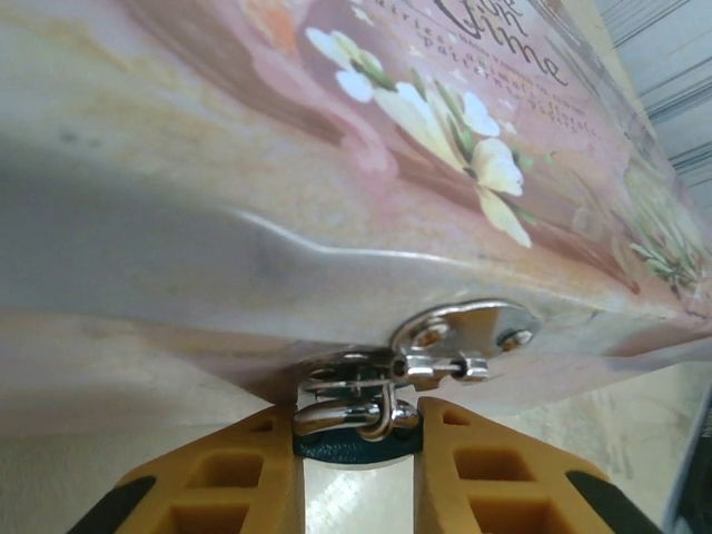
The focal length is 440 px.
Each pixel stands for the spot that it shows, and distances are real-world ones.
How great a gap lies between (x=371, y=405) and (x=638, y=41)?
0.686 metres

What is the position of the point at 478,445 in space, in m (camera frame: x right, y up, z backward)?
(0.021, -0.030, -0.071)

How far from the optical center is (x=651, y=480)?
291mm

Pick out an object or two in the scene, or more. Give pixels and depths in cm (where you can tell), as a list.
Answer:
- silver shackle (335, 418): 7.0 cm
- pink illustrated tin (335, 167)
- padlock (358, 448): 7.7 cm
- metal hasp (467, 332)

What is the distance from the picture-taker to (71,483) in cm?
11.6

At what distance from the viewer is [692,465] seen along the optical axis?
1.087 feet

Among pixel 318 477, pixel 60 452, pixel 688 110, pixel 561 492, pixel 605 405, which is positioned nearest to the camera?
pixel 561 492

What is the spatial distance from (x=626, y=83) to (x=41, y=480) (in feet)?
2.081

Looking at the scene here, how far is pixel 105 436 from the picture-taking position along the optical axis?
0.122 metres

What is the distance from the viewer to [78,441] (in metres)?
0.119

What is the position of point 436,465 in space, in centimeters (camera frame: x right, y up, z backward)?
(1.3, -3.1, -6.6)

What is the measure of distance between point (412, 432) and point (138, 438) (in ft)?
0.295

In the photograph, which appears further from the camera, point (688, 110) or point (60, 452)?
point (688, 110)

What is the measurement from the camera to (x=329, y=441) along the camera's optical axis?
0.077 meters

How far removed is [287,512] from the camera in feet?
0.210

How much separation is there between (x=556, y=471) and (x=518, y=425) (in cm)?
18.4

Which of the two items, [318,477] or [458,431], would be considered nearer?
[458,431]

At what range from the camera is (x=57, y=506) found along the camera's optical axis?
11.3 centimetres
